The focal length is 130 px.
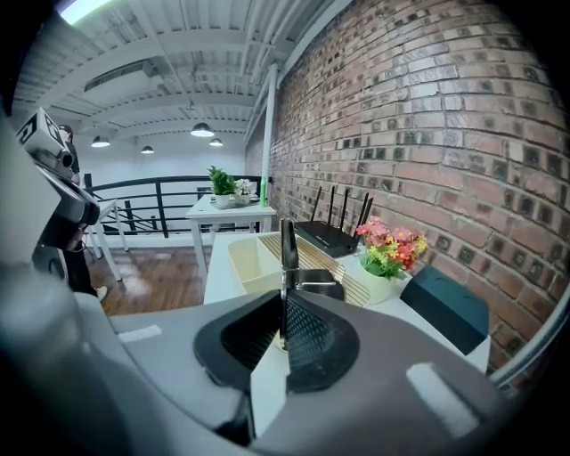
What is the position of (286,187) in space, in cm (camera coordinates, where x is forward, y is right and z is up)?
(132.7, 2.1, 39.1)

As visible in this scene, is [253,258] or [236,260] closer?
[236,260]

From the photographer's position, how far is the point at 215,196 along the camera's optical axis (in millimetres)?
841

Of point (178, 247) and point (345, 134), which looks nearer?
point (345, 134)

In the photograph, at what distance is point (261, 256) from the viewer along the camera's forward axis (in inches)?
9.99

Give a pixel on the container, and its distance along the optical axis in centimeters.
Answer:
(248, 264), 26.2 centimeters

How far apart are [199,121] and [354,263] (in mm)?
5133

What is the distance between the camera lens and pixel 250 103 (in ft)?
7.88

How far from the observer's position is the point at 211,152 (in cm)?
376.3

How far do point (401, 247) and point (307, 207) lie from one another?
31.62 inches

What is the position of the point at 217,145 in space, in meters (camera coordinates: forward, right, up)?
(3.691, -2.139, 2.593)

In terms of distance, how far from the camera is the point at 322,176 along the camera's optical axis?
2.565ft

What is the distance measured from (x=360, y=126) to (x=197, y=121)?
4837mm

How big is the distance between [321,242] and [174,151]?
17.043 ft

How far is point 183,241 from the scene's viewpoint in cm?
177.4

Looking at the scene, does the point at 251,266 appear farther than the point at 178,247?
No

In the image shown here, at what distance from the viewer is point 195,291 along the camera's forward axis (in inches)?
41.85

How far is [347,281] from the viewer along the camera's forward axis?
6.56 inches
